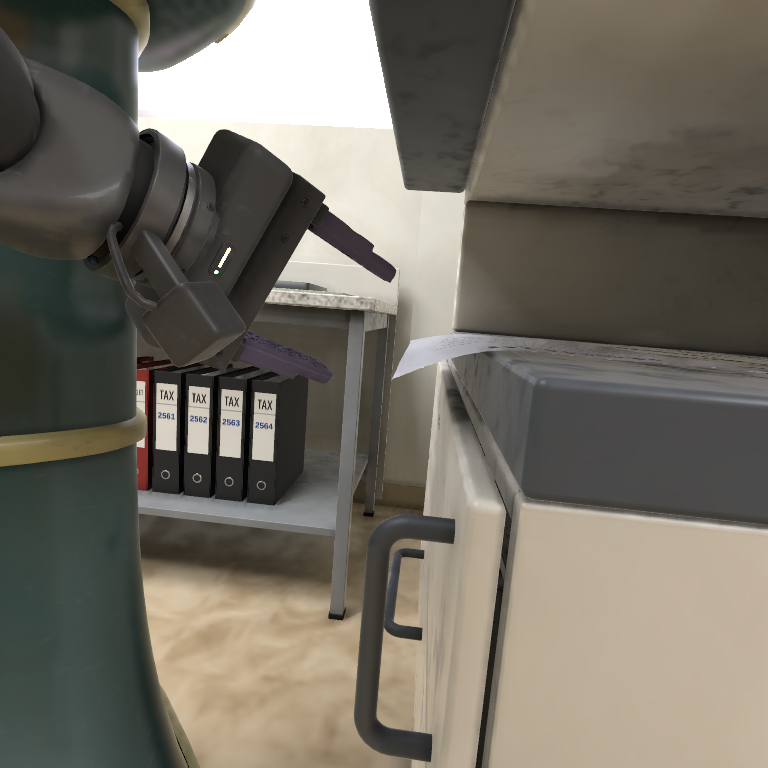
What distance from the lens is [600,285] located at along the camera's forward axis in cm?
65.1

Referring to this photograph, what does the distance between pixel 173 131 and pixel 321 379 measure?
180.2 cm

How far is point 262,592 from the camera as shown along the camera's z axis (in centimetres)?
121.5

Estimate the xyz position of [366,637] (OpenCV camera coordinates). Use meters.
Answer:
(-0.007, 0.106, 0.201)

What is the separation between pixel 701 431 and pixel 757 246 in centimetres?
65.2

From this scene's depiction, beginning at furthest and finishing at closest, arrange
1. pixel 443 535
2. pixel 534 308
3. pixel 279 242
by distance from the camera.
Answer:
pixel 534 308 → pixel 279 242 → pixel 443 535

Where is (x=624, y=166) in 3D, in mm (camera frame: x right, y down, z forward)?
(239, -217, 479)

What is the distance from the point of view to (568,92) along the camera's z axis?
0.339 metres

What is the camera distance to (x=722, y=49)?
0.902 feet

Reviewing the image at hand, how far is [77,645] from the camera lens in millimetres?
371

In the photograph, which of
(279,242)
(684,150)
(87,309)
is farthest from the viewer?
(684,150)

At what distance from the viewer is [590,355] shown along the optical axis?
10.80 inches

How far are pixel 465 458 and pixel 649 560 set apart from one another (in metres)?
0.076

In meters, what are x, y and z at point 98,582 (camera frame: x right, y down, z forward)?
(-0.229, 0.159, 0.385)

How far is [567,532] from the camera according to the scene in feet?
0.494

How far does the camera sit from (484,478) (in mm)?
178

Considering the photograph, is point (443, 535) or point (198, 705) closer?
point (443, 535)

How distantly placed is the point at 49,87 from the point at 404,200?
1591mm

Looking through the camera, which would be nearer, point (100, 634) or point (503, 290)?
point (100, 634)

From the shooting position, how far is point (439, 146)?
520 mm

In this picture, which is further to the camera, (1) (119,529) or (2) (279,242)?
(1) (119,529)

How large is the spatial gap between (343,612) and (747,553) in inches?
44.27

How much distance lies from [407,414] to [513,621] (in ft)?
5.325
